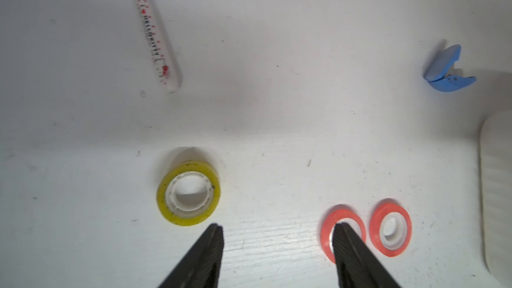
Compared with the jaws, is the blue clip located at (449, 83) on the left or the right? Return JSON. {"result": "right"}
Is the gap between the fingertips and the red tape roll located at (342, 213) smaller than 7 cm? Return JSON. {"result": false}
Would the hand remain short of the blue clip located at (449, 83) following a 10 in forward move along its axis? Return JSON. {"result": false}
